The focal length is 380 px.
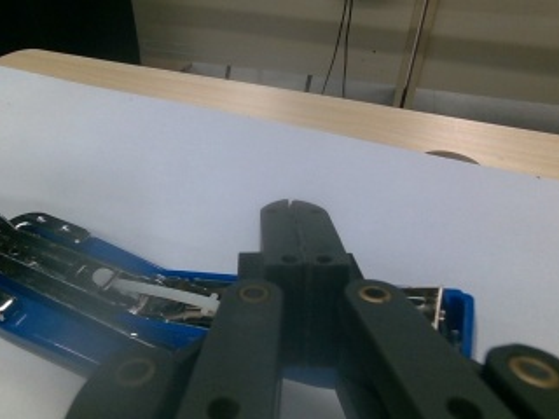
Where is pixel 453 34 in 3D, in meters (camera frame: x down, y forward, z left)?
(-0.531, 1.174, -0.523)

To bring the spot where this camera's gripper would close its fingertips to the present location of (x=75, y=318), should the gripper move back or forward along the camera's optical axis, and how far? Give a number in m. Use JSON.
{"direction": "forward", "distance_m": 0.034}

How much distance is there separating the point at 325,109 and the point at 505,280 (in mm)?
220

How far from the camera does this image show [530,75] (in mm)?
1176

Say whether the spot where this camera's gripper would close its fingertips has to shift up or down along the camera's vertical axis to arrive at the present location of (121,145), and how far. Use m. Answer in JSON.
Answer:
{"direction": "up", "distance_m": 0.055}

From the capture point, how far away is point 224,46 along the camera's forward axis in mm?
1393

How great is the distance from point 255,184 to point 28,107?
0.750ft

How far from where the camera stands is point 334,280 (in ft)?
0.265

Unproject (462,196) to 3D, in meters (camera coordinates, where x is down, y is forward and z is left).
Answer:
(-0.008, 0.227, -0.106)

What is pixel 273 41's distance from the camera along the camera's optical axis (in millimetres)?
1320

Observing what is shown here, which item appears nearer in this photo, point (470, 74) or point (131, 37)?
point (131, 37)

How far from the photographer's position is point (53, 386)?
0.460ft

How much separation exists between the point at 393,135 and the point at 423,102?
113.5 centimetres

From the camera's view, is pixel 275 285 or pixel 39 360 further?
pixel 39 360

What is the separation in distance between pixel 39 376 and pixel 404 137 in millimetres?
289

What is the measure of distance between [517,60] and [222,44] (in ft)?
3.147

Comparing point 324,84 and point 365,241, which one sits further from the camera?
point 324,84

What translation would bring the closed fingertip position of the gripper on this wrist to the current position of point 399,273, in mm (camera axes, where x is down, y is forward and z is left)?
(22, 72, -55)

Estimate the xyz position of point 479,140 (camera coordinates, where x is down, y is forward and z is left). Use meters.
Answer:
(-0.055, 0.311, -0.159)

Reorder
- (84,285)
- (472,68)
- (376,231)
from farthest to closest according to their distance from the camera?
(472,68)
(376,231)
(84,285)

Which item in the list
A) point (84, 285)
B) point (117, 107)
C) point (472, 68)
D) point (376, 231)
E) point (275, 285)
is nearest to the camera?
point (275, 285)

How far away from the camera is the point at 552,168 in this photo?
282 mm

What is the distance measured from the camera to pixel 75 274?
149 mm

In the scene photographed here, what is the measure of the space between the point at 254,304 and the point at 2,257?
0.150 meters

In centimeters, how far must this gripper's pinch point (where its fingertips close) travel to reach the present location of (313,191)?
12.0

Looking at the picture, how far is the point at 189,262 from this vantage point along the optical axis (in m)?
0.187

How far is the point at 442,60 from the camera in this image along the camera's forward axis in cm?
122.8
